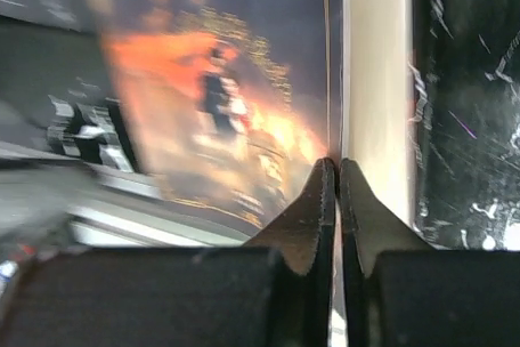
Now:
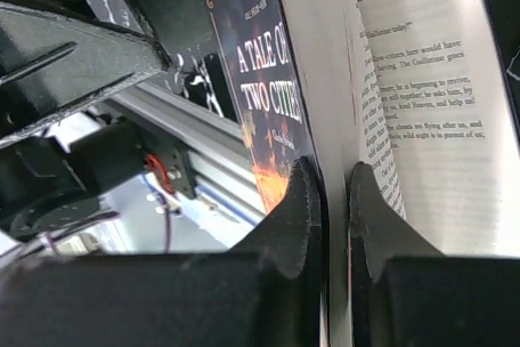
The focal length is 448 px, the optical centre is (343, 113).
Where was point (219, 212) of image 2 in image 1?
hidden
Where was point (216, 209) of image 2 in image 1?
hidden
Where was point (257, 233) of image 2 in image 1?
on the gripper
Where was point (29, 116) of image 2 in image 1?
out of view
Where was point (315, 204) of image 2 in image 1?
on the gripper
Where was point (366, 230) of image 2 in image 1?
on the gripper
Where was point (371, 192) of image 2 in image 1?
on the gripper
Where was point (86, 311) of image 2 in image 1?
on the gripper
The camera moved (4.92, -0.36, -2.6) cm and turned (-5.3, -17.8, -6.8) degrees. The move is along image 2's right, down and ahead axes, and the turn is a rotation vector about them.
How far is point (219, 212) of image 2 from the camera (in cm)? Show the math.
Match in image 1: hidden, so can't triangulate
Depth ≈ 43.5 cm
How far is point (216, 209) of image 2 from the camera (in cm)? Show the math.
Match in image 1: hidden, so can't triangulate
Depth ≈ 43.7 cm
